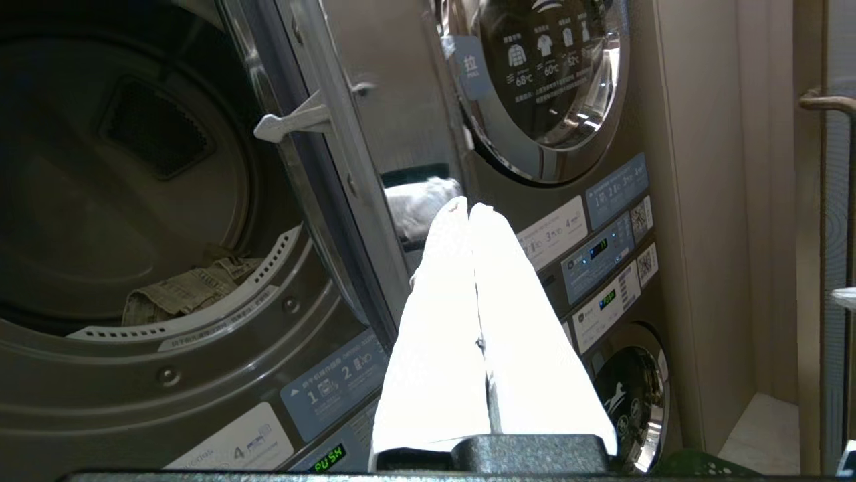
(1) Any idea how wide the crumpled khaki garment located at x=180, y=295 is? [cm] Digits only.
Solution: 5.1
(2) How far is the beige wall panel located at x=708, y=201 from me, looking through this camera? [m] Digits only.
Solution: 1.268
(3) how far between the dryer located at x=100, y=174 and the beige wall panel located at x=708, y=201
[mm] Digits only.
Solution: 1419
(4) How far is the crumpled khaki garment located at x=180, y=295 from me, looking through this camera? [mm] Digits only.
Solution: 535
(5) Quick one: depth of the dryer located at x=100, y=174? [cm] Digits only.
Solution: 48.2
